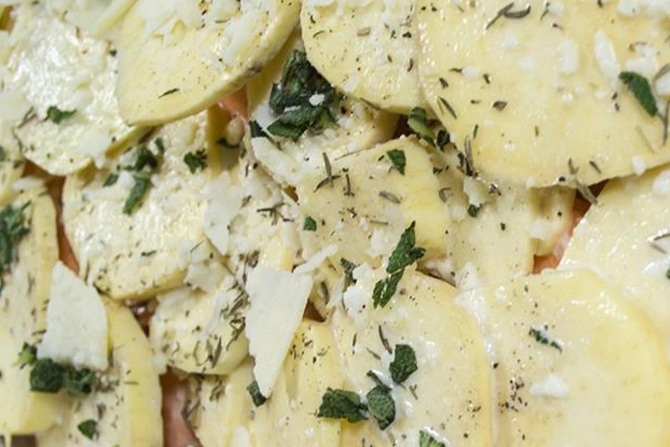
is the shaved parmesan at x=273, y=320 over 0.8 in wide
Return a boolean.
False
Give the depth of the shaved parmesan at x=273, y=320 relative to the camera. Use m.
Approximately 0.29 m
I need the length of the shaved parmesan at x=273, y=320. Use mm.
Approximately 23 mm
